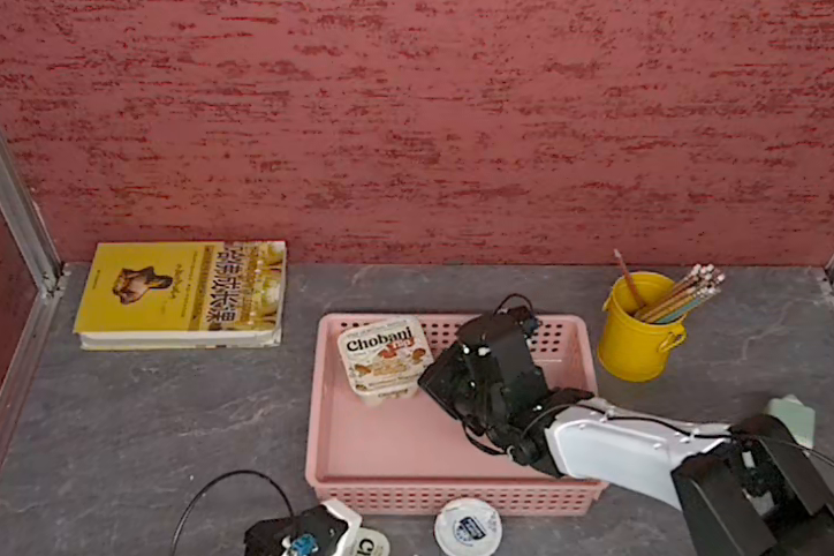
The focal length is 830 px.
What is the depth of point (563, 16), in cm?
95.9
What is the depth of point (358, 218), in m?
1.197
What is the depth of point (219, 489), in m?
0.562
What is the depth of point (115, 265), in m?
1.193
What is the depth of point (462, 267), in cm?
125.3
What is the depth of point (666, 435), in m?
0.637
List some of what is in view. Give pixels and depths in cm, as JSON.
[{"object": "small Dairy Farmers yogurt cup", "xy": [468, 530], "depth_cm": 90.5}, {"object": "bundle of coloured pencils", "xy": [699, 284], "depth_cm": 99.2}, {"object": "yellow metal pencil cup", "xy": [634, 347], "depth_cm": 106.1}, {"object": "yellow book", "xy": [133, 295], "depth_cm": 115.0}]
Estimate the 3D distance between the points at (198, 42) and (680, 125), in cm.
61.0
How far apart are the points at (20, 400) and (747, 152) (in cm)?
103.0
